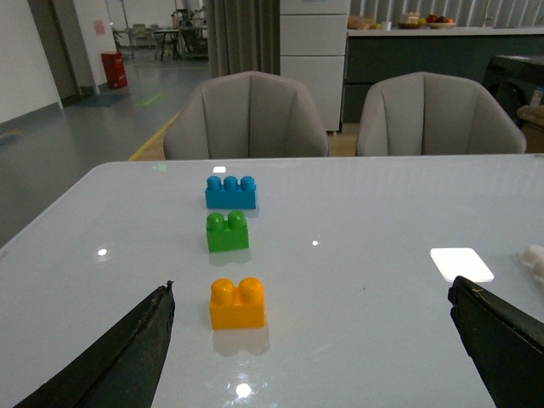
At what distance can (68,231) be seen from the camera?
0.606 meters

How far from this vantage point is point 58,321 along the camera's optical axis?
424 mm

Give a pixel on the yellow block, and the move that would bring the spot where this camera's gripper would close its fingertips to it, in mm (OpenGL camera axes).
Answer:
[238,303], offset (-47, -86, -280)

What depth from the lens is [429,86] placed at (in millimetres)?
1073

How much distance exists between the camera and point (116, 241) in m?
0.574

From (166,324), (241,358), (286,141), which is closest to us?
(166,324)

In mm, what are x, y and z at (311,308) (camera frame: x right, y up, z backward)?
(50, -127, -430)

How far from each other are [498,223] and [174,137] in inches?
32.78

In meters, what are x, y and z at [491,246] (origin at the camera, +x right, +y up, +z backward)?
(0.346, -0.060, -0.530)

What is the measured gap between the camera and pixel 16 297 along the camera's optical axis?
0.465m

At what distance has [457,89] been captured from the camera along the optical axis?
105.6 centimetres

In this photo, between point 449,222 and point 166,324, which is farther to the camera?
point 449,222

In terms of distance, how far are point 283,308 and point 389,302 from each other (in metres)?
0.138

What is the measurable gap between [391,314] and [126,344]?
404 millimetres

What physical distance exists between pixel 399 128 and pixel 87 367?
1.110 m

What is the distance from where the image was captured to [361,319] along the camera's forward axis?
1.363ft

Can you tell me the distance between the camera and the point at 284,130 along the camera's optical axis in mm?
1039
